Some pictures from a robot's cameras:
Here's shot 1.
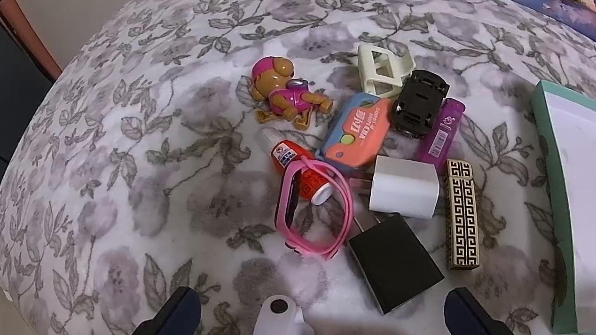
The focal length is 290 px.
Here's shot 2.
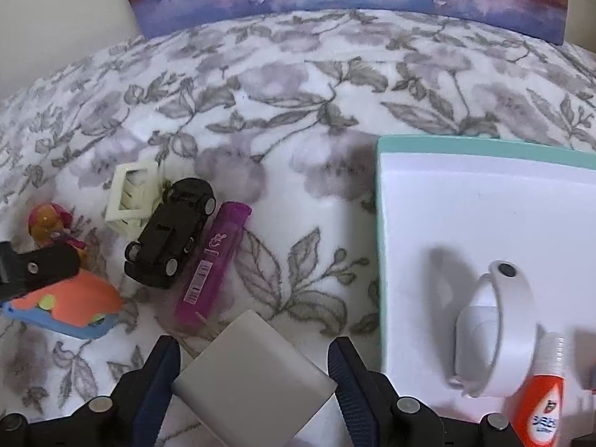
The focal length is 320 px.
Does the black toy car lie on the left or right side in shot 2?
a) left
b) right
a)
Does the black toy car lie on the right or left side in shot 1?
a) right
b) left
a)
